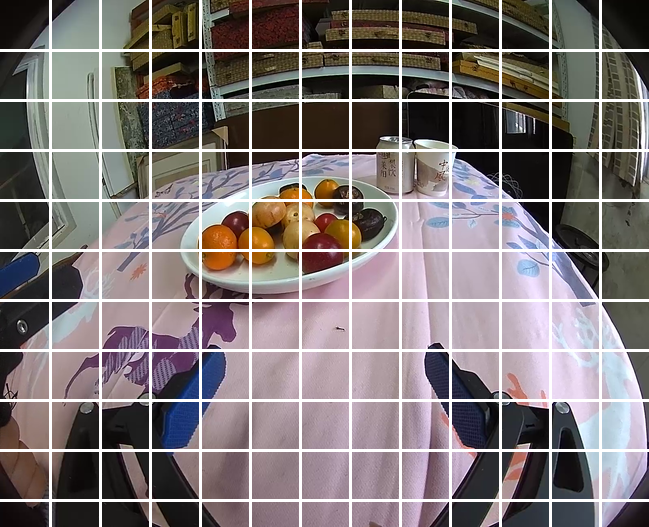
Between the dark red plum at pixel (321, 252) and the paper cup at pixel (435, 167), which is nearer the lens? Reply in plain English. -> The nearer one is the dark red plum.
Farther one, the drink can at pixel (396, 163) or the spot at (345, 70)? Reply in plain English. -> the spot at (345, 70)
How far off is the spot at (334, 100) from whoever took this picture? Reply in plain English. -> Close to 96.8 centimetres.
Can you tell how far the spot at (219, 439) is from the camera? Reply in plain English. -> Its depth is about 12.9 centimetres.
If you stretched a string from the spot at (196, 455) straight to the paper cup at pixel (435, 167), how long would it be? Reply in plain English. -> roughly 44.2 centimetres
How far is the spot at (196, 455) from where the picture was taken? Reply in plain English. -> Depth: 11.8 centimetres.
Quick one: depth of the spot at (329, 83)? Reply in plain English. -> Somewhere near 100.2 centimetres.
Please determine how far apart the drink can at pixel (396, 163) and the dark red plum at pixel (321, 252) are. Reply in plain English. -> ~24.2 centimetres
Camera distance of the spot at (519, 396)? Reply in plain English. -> The spot at (519, 396) sits about 12.0 centimetres away.
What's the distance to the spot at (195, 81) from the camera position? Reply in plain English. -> 104.7 centimetres, roughly.
